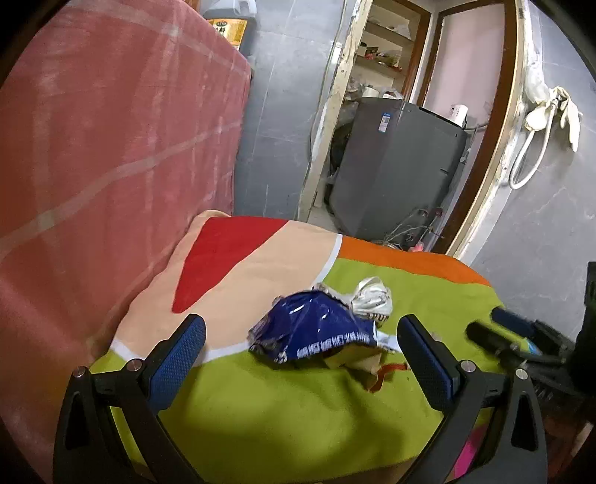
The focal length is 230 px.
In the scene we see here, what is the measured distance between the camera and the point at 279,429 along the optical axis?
9.9 cm

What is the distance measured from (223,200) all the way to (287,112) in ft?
0.947

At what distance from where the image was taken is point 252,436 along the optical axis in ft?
0.299

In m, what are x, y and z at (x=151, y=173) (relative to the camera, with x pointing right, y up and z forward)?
(-0.120, 0.063, 0.149)

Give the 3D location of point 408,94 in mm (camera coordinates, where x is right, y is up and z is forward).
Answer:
(894, 1281, 1391)

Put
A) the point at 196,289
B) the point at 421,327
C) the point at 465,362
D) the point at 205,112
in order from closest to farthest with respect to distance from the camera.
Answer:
the point at 465,362 → the point at 421,327 → the point at 196,289 → the point at 205,112

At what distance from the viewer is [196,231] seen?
24.6cm

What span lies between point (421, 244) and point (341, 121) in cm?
96.1

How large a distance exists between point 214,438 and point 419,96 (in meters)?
2.096

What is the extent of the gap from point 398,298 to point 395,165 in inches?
36.79

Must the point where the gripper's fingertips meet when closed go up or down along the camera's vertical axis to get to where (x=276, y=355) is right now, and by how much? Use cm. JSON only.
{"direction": "down", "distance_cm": 2.5}

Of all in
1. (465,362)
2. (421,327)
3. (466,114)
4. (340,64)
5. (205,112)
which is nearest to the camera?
(465,362)

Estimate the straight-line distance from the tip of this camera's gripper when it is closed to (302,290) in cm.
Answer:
7.4

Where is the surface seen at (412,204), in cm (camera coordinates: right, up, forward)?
(59.8, 24.7, 109.6)

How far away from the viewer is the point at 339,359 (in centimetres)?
14.1

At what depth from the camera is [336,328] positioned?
0.126 meters

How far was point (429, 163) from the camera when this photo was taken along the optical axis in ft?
3.170

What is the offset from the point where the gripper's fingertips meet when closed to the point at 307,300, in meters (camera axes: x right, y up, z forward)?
(0.005, 0.005, 0.003)

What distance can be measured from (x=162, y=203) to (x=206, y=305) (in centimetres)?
10.8

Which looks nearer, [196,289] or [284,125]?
[196,289]

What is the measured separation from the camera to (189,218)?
270 mm

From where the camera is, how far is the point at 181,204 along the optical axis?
0.765 ft

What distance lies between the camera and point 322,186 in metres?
1.563

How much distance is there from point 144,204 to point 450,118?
1403mm

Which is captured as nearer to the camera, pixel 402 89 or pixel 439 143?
pixel 439 143

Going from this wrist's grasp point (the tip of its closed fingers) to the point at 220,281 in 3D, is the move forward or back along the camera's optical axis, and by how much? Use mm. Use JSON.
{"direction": "forward", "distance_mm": 50}

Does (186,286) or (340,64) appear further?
(340,64)
